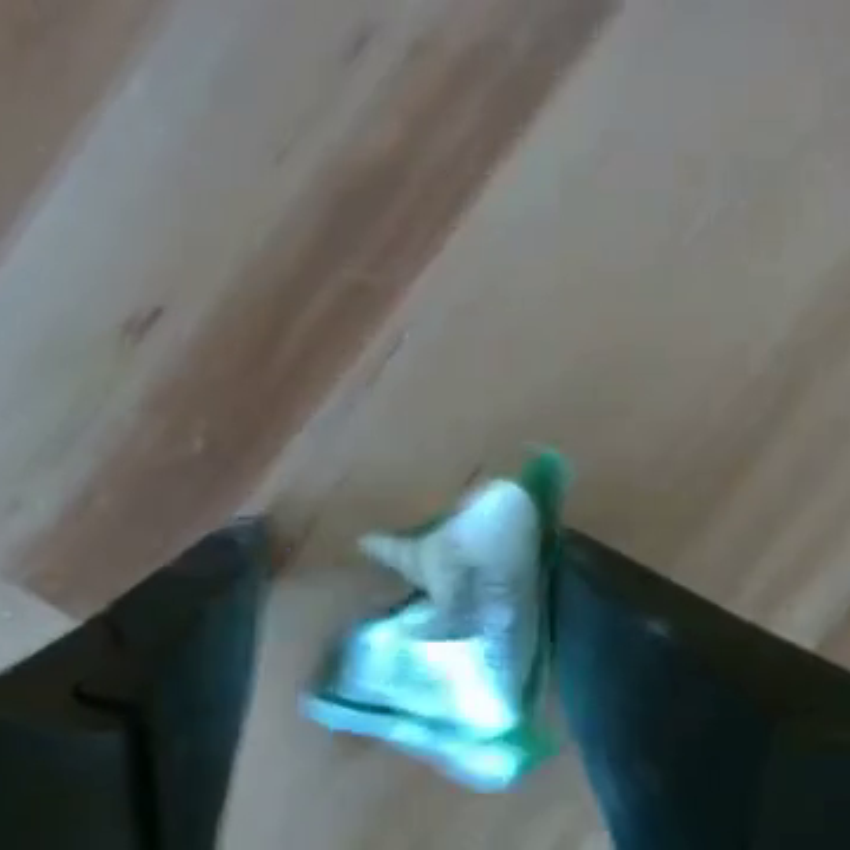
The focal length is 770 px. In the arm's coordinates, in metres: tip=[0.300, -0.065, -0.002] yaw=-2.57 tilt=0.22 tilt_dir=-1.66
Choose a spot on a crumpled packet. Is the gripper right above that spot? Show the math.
Crumpled packet: at (440, 650)
Spot straight below the gripper: (408, 565)
Gap right in the image ≈ 0.002 m
Gap up in the image ≈ -0.008 m
Image right, in the arm's axes = (cos(yaw), sin(yaw)) = (cos(-2.57), sin(-2.57)) = (-0.841, -0.541)
Image up, in the arm's axes = (-sin(yaw), cos(yaw)) = (0.541, -0.841)
Move = gap right × image right + gap up × image up = 0.002 × (-0.841, -0.541) + (-0.008) × (0.541, -0.841) = (-0.006, 0.006) m
Target = tip + move = (0.300, -0.065) + (-0.006, 0.006) = (0.294, -0.059) m
Distance to move = √((-0.006)² + 0.006²) = 0.008 m
Lined up (within 0.02 m)? 0.008 < 0.02, so yes
